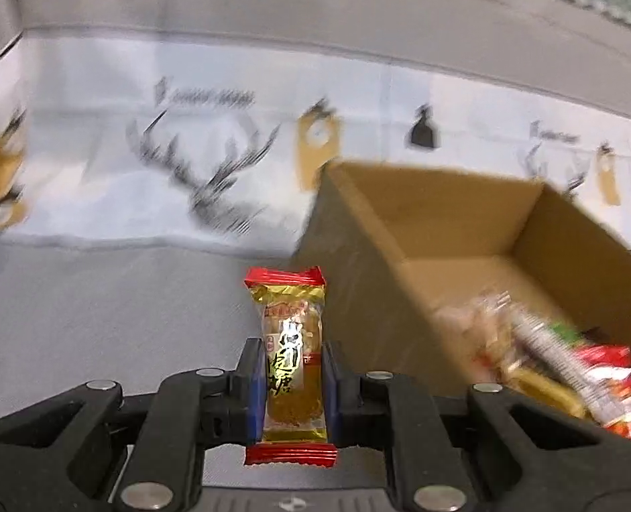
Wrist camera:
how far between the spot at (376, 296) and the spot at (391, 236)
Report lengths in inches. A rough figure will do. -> 7 inches or so.
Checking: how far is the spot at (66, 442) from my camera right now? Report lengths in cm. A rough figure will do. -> The camera is 7 centimeters from the spot at (66, 442).
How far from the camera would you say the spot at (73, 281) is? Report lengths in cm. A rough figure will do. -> 40 centimeters, roughly.
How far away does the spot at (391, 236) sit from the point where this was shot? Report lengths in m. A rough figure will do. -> The camera is 0.50 meters from the spot at (391, 236).
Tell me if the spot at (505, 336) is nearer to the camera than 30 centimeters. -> No
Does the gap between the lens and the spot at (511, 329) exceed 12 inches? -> Yes
